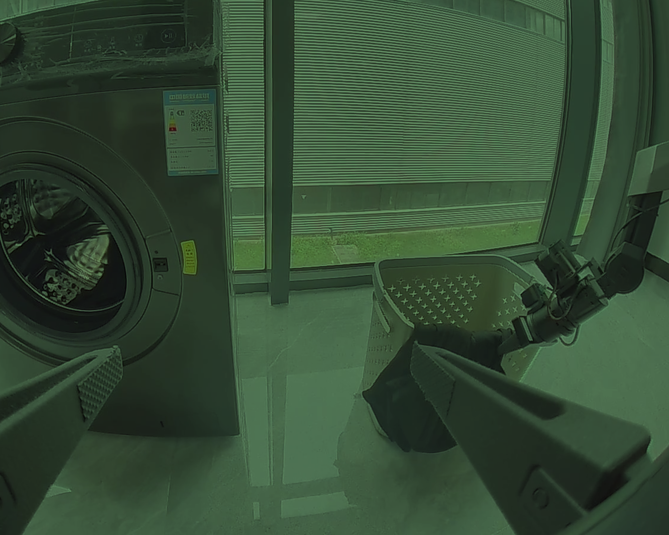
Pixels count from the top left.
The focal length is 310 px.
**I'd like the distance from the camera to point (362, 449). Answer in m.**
Looks like 0.692 meters.

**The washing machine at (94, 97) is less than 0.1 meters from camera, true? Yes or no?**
no

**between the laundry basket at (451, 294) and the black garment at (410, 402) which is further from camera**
The laundry basket sits farther back.

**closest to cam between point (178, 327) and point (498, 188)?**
Pretty sure it's point (178, 327).

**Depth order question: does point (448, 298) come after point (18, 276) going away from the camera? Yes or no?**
yes

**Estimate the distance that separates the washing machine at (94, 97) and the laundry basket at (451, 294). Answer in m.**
Roughly 0.859 meters in a straight line.

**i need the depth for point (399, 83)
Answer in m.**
Depth: 1.000 meters.

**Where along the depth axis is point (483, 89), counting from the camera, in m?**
Maybe 1.120 meters.

